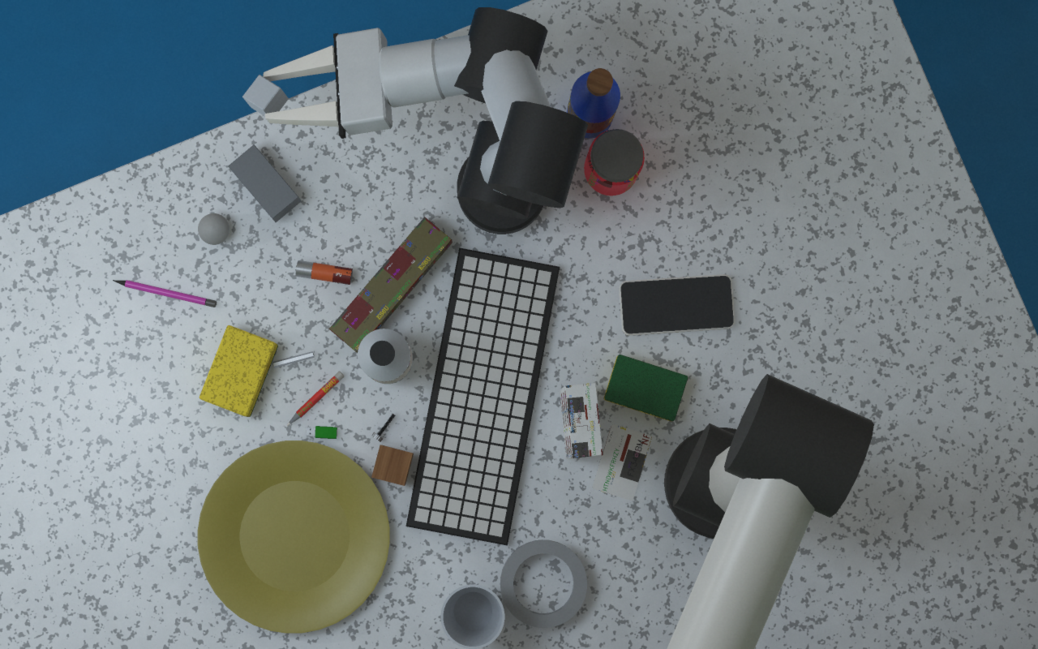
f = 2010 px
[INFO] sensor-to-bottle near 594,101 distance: 7.8ft
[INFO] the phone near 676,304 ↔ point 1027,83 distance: 3.2ft
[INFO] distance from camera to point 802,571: 8.3ft
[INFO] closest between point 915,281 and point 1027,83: point 915,281
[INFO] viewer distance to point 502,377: 8.3ft
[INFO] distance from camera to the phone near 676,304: 8.4ft
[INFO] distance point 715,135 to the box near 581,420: 1.5ft
